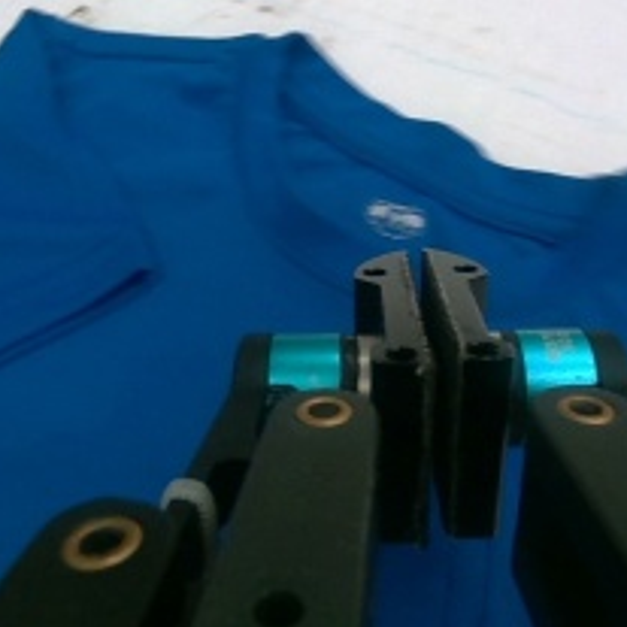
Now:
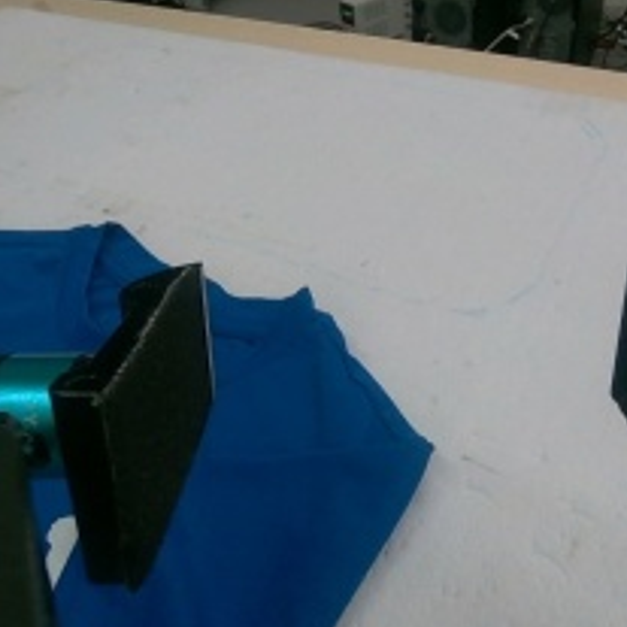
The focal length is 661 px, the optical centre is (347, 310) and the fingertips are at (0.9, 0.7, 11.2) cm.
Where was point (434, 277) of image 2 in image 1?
out of view
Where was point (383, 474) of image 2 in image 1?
out of view
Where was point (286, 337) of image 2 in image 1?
[614, 248]
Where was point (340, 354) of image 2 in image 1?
out of view
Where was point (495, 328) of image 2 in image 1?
out of view
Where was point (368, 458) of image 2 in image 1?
out of view
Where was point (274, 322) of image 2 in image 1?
[583, 216]
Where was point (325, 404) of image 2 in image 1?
out of view
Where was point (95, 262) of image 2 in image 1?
[278, 95]
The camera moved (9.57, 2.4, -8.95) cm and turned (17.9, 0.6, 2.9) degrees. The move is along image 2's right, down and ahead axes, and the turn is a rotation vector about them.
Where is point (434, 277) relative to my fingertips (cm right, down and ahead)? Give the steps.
Same point in image 1: out of view, so can't triangulate
Estimated depth ≈ 29.6 cm
Right of the camera = (x − centre x) × depth ÷ focal length = (434 − 347) × 29.6 ÷ 661 = 3.9 cm
Down from the camera = (y − centre y) × depth ÷ focal length = (277 − 310) × 29.6 ÷ 661 = -1.5 cm
Offset = (right, down, depth) − fingertips = (3.9, -1.5, 29.6) − (0.9, 0.7, 11.2) = (3.0, -2.2, 18.4) cm
Is that point where the fingertips would close? no
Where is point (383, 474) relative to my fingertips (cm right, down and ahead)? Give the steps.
Same point in image 1: out of view, so can't triangulate
Estimated depth ≈ 21.9 cm
Right of the camera = (x − centre x) × depth ÷ focal length = (383 − 347) × 21.9 ÷ 661 = 1.2 cm
Down from the camera = (y − centre y) × depth ÷ focal length = (474 − 310) × 21.9 ÷ 661 = 5.4 cm
Offset = (right, down, depth) − fingertips = (1.2, 5.4, 21.9) − (0.9, 0.7, 11.2) = (0.3, 4.7, 10.7) cm
Is that point where the fingertips would close? no
